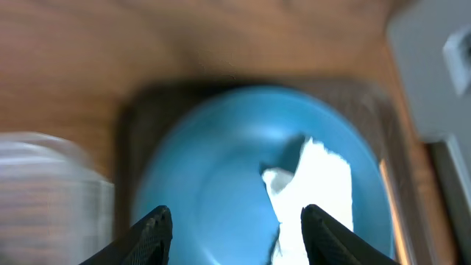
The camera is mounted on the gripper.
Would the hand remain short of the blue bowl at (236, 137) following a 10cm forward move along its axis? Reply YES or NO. YES
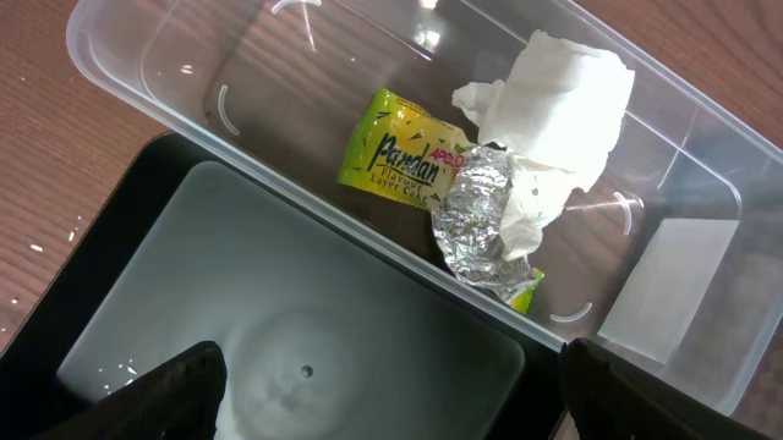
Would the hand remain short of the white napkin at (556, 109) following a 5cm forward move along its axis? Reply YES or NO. YES
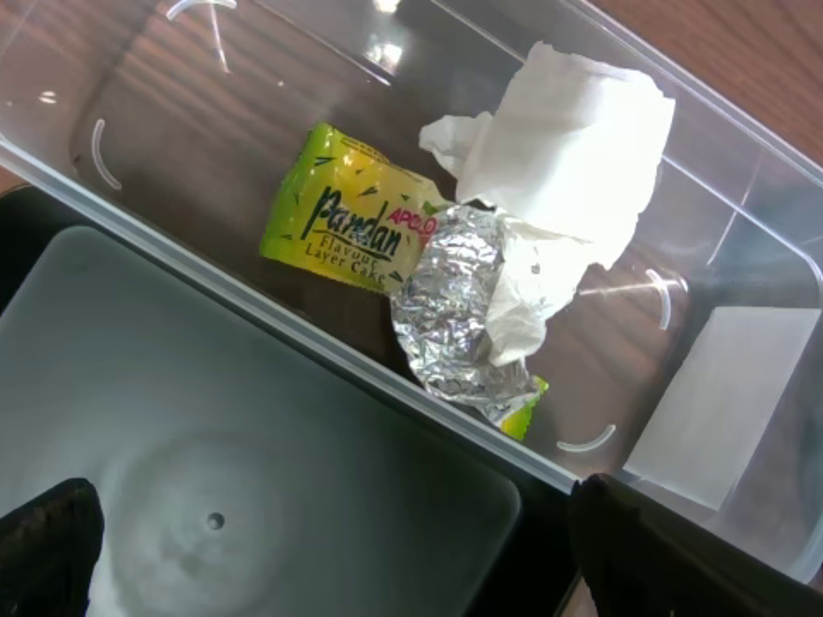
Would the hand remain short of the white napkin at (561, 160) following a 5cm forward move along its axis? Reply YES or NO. YES
